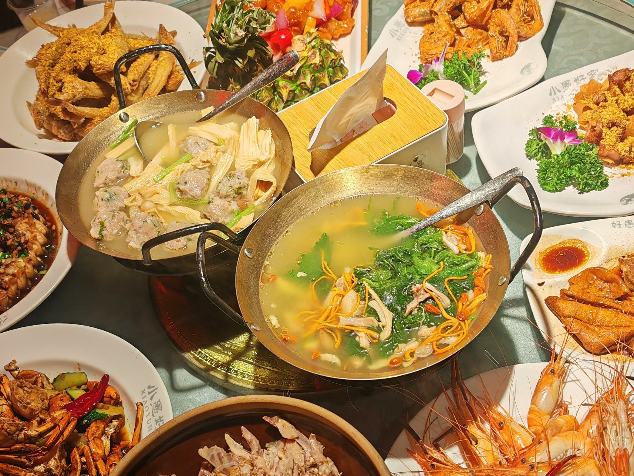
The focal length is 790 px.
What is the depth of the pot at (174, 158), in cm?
89.8
